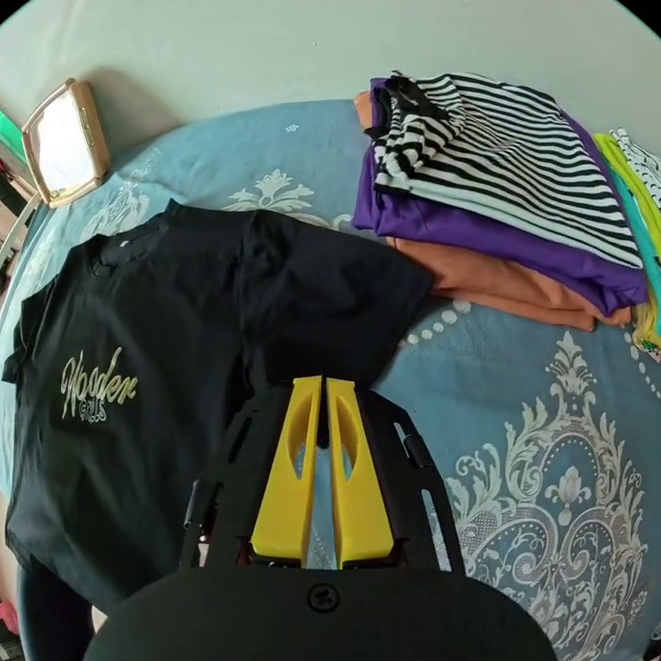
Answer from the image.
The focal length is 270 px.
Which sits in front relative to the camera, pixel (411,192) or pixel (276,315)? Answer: Pixel (411,192).
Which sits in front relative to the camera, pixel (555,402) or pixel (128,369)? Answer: Pixel (555,402).
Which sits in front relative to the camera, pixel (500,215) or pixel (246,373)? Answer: Pixel (500,215).
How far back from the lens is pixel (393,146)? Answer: ~9.2 inches.
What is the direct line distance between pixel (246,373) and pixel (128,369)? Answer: ~7.6 inches.
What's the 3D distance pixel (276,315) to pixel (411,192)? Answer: ~7.6 inches.
